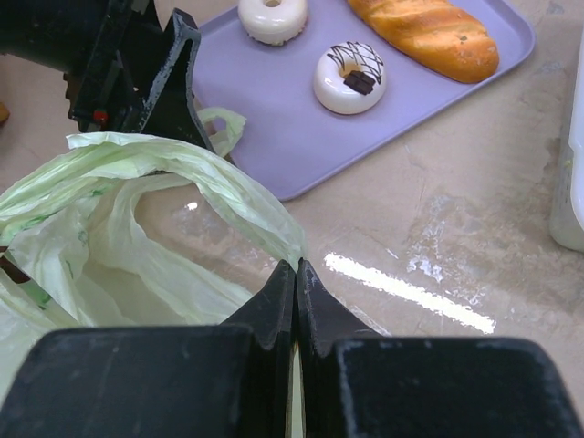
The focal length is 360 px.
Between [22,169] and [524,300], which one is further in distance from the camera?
[22,169]

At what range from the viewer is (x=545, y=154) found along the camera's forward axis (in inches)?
12.33

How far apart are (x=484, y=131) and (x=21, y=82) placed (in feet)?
1.612

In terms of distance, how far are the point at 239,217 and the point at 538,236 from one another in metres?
0.277

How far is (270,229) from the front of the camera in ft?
0.416

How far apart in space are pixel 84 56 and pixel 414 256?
26.8 cm

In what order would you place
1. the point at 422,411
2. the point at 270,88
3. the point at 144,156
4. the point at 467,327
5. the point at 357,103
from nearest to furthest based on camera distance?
the point at 422,411 → the point at 144,156 → the point at 467,327 → the point at 357,103 → the point at 270,88

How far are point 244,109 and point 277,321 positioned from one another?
308 mm

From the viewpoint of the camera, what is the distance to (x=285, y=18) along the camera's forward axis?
0.344 m

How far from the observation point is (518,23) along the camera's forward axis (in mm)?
342

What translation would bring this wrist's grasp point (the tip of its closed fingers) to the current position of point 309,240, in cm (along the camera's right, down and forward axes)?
(1.1, -0.4, 16.5)

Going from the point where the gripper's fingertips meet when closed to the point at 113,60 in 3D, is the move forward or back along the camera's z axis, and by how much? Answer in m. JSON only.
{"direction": "forward", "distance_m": 0.045}

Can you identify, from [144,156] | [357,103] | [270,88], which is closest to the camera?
[144,156]

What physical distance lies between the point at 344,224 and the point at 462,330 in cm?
12.7

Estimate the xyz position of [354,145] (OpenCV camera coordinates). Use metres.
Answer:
(0.051, -0.073, 0.331)

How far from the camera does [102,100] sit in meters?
0.210

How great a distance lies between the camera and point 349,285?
30.0 cm

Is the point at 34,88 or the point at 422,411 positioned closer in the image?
the point at 422,411

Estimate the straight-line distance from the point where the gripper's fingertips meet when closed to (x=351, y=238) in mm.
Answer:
168

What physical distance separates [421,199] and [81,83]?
26.2 cm

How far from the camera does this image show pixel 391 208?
1.031ft

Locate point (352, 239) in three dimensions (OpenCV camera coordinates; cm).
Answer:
(4.6, 1.3, 31.0)

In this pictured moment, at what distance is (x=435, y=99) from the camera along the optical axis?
33.5 cm

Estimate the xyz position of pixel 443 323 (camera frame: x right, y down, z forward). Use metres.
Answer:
(0.114, 0.079, 0.285)

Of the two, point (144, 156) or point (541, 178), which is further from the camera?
point (541, 178)

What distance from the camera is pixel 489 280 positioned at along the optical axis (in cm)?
28.9

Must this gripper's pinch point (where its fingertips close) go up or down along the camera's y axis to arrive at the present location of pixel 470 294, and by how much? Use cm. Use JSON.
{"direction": "down", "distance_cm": 3.8}
